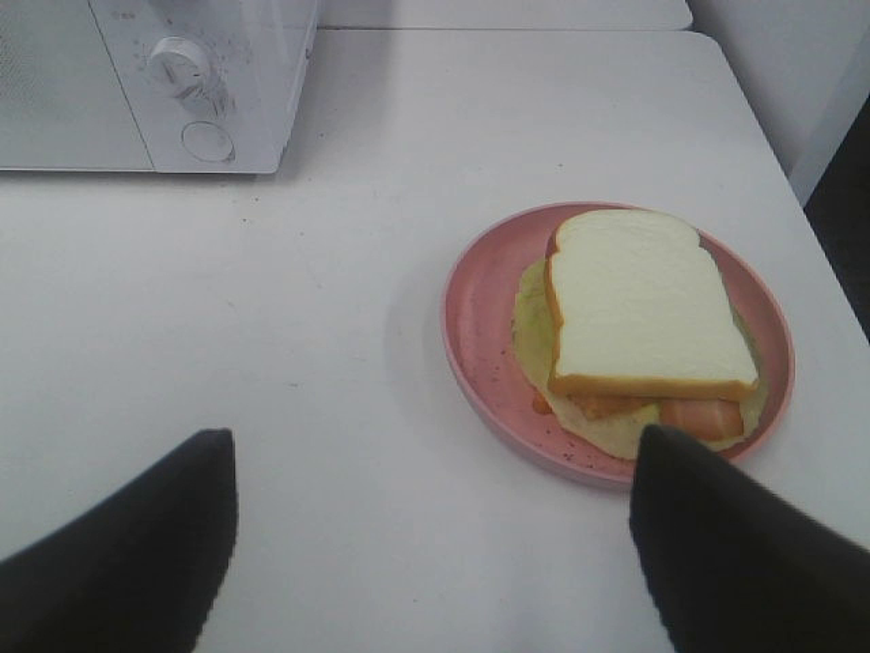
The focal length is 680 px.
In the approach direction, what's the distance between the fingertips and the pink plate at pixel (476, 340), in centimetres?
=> About 28.7 centimetres.
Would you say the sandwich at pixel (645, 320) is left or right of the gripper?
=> Right, as far as I can tell.
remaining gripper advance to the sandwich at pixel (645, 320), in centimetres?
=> Approx. 25.0 centimetres.
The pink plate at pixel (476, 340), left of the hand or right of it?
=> It's right for the pink plate at pixel (476, 340).
